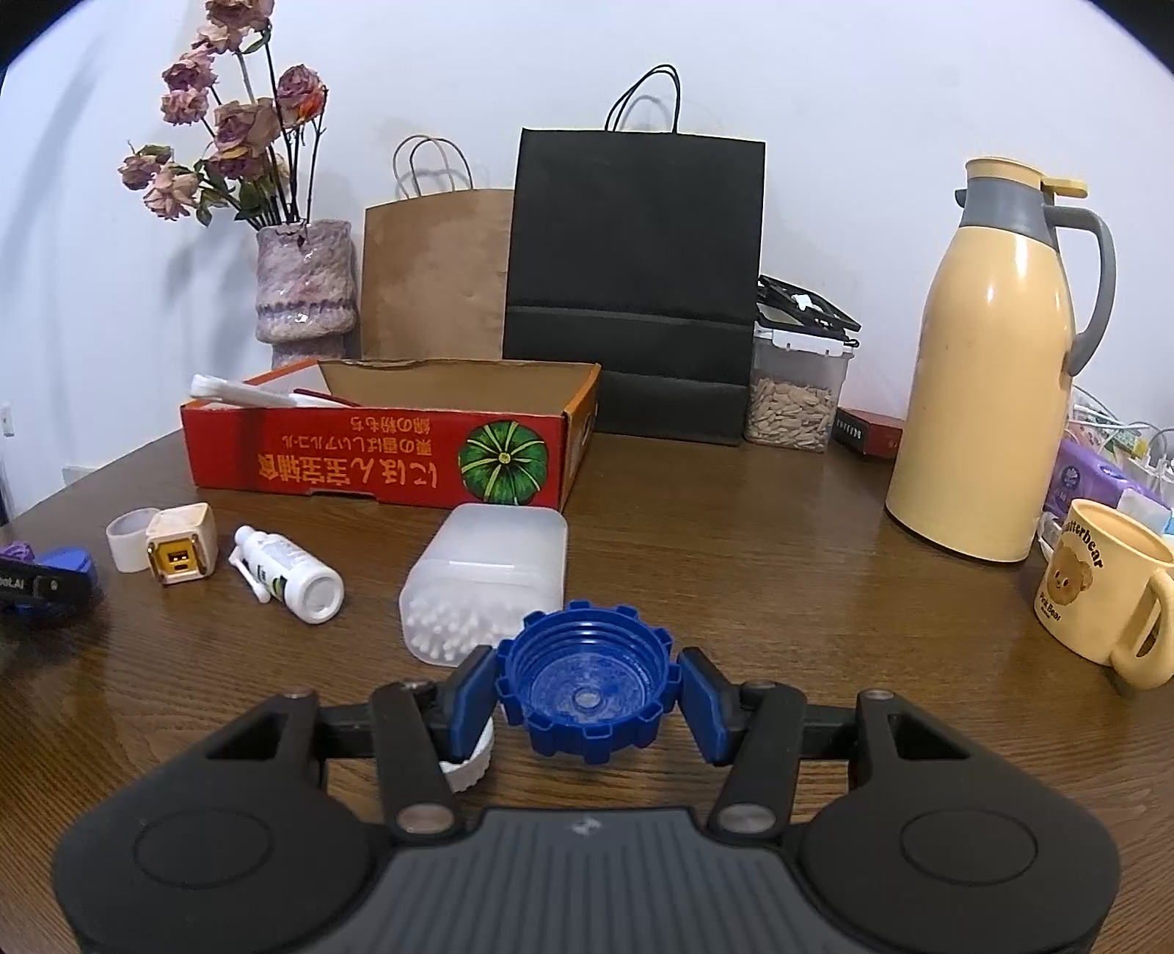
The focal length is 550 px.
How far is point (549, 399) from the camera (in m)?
0.54
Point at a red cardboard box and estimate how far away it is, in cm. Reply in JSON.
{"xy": [381, 459], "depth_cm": 34.7}
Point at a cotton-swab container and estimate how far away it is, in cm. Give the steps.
Location: (489, 579)
Edges: (405, 581), (564, 591)
Apparent size = √((564 − 405)² + (591 − 581)²) = 159 px
Actual size ≈ 6.4 cm
Distance = focal length × actual size ÷ apparent size = 550 × 6.4 ÷ 159 = 22.1 cm
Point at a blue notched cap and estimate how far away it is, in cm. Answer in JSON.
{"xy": [585, 685], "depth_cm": 14.0}
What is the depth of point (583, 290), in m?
0.51
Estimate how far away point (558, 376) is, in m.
0.53
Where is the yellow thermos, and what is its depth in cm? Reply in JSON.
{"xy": [1004, 367], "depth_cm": 28.2}
